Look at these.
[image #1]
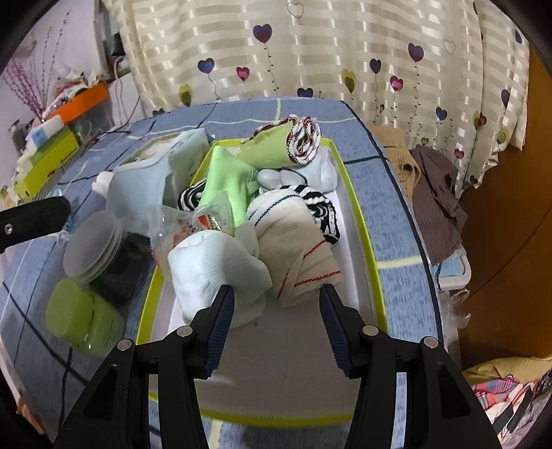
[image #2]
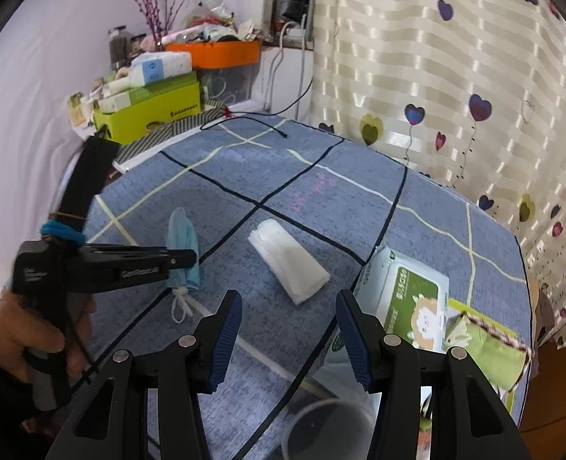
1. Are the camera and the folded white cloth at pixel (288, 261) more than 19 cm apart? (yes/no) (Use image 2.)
yes
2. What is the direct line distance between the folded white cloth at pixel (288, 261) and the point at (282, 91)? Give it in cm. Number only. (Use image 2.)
61.4
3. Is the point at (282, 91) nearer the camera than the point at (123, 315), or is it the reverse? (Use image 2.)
point at (123, 315)
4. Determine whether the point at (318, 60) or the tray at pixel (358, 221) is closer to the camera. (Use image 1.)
tray at pixel (358, 221)
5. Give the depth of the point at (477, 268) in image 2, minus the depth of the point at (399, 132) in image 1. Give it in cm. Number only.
-17.4
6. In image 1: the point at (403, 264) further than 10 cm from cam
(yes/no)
yes
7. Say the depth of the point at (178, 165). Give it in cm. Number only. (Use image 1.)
18.7
